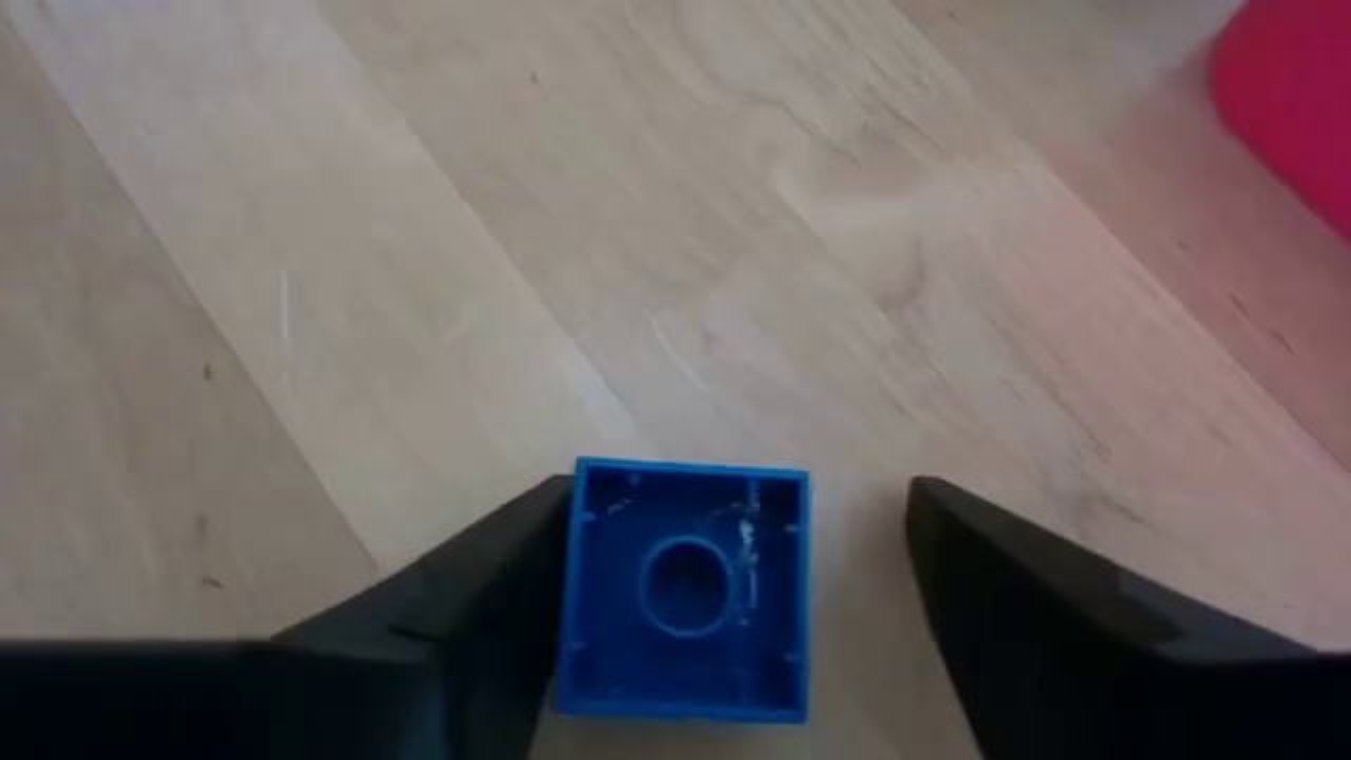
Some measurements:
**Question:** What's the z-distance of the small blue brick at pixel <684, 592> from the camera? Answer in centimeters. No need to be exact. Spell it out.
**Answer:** Nine centimetres

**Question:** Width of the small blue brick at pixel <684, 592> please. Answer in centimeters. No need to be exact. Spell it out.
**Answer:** Three centimetres

